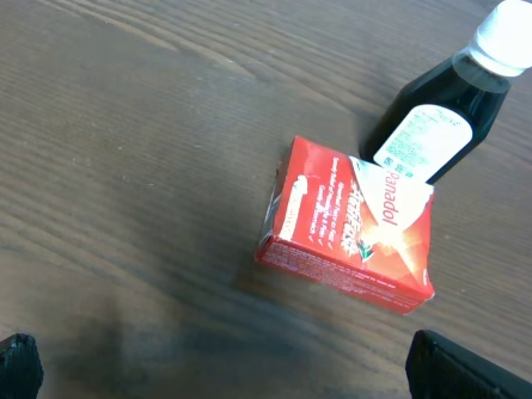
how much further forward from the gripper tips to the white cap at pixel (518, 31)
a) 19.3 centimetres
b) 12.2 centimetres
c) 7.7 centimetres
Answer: b
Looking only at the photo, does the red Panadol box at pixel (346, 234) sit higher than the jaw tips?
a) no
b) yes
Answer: b
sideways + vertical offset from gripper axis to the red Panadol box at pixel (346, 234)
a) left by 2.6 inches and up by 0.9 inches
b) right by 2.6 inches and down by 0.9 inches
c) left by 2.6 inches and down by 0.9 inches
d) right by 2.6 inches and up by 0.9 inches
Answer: b
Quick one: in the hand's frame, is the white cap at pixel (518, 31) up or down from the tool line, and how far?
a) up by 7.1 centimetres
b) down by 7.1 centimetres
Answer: a
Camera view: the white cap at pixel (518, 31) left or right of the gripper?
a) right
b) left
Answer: a
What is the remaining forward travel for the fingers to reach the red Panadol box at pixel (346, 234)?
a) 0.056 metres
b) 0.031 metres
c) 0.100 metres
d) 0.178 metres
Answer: c
